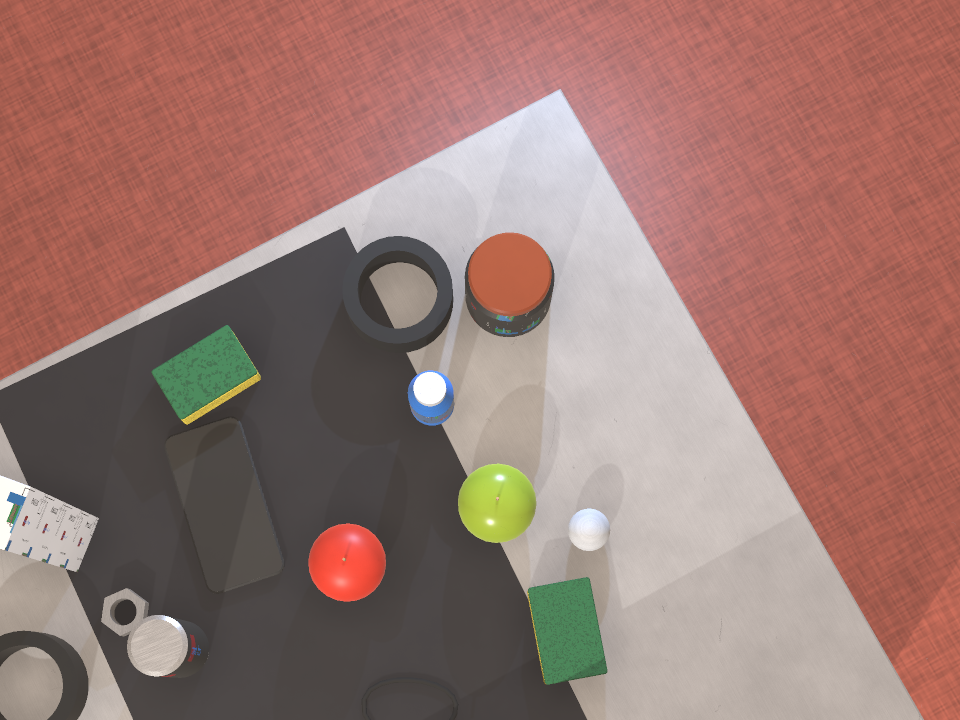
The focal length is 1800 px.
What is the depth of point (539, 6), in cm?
264.4
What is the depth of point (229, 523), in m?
1.707
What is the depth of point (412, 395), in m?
1.665
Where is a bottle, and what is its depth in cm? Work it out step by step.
Position in the image: (431, 397)
Edge pixels: (408, 398), (453, 398)
Size in the image = 453 - 408 = 45 px
Actual size ≈ 4.2 cm
Distance from the camera = focal length × actual size / size in the image = 1800 × 4.2 / 45 = 168.0 cm
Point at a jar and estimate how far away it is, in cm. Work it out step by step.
Position in the image: (509, 284)
Edge pixels: (465, 284), (553, 284)
Size in the image = 553 - 465 = 88 px
Actual size ≈ 8.1 cm
Distance from the camera = focal length × actual size / size in the image = 1800 × 8.1 / 88 = 165.7 cm
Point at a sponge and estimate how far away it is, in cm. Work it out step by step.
Position in the image: (567, 631)
Edge pixels: (558, 582), (576, 678)
Size in the image = √((576 - 558)² + (678 - 582)²) = 98 px
Actual size ≈ 9.0 cm
Distance from the camera = focal length × actual size / size in the image = 1800 × 9.0 / 98 = 165.3 cm
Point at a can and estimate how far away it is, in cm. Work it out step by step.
Position in the image: (167, 647)
Edge pixels: (166, 676), (169, 617)
Size in the image = √((169 - 166)² + (676 - 617)²) = 59 px
Actual size ≈ 5.1 cm
Distance from the camera = focal length × actual size / size in the image = 1800 × 5.1 / 59 = 155.6 cm
